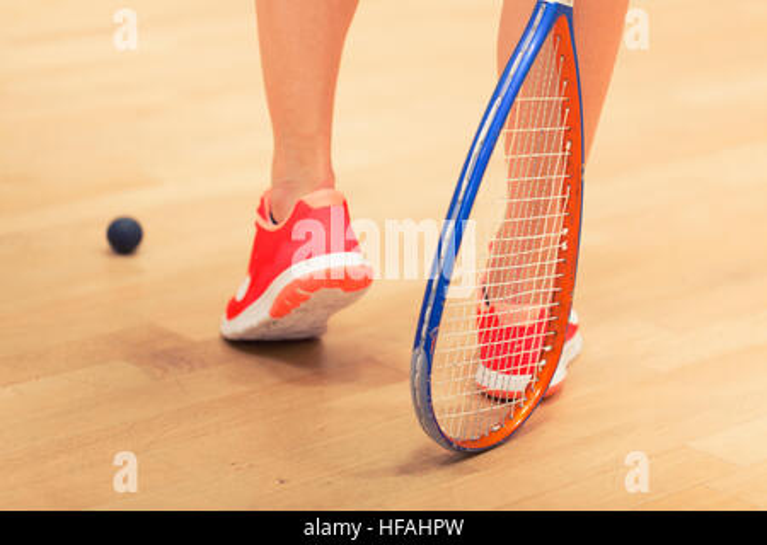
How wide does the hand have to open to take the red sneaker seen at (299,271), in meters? around 0.097 meters
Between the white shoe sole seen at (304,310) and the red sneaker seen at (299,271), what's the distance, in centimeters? around 4.9 centimeters
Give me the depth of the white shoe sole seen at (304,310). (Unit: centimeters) around 167.0 centimeters
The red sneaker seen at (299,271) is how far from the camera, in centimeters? around 163.6 centimeters
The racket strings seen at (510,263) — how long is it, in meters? around 0.341 meters
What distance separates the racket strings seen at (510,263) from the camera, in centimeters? around 158.7 centimeters
